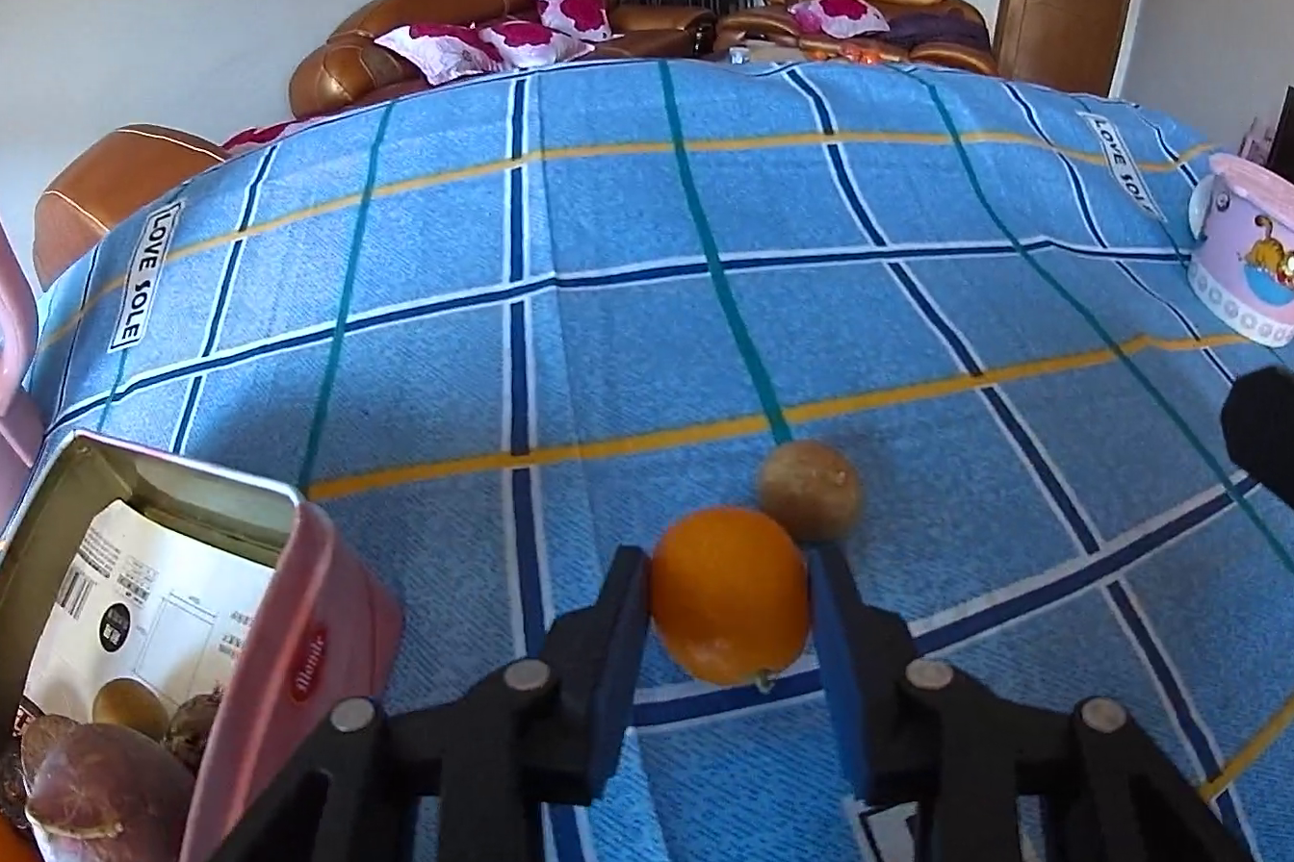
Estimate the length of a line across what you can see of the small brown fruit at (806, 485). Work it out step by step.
Real size ≈ 2.8 cm
Edges: (770, 454), (852, 526)
Apparent size = √((852 − 770)² + (526 − 454)²) = 109 px
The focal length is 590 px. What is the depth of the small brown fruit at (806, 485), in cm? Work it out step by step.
Distance from the camera = focal length × real size / apparent size = 590 × 2.8 / 109 = 15.2 cm
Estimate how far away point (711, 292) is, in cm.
21.8
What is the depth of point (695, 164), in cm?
25.8
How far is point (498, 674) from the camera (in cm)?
7.7
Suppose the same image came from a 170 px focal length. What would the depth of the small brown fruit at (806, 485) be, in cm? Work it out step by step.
Distance from the camera = focal length × real size / apparent size = 170 × 2.8 / 109 = 4.4 cm
